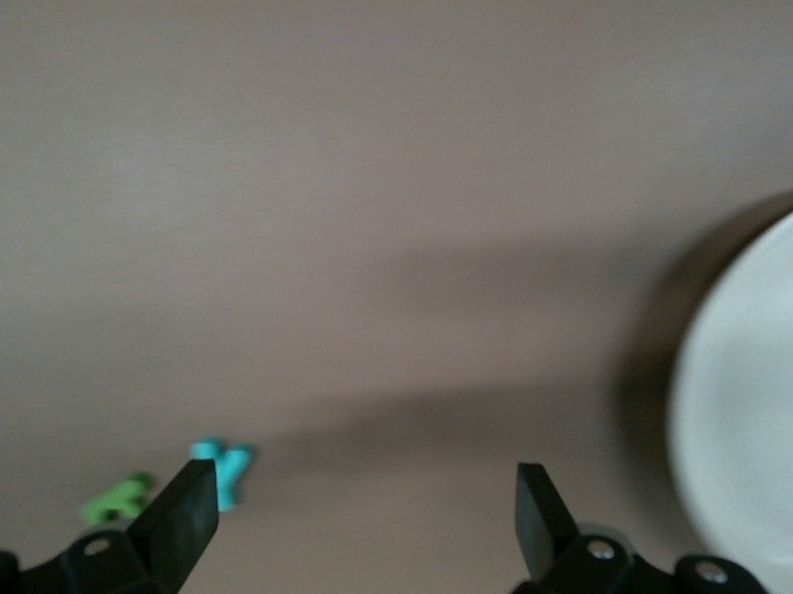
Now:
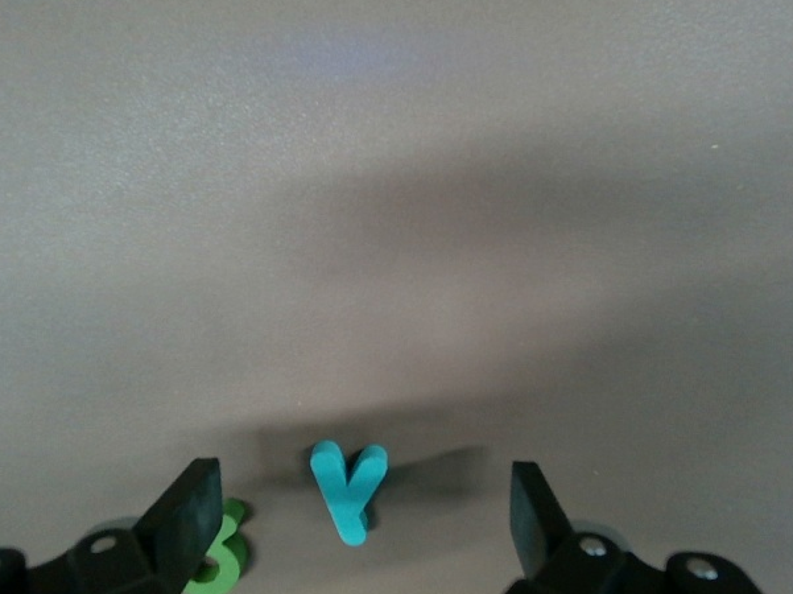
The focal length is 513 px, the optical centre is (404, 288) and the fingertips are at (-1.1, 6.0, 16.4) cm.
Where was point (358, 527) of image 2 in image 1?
[228, 500]
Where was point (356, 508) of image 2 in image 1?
[227, 487]
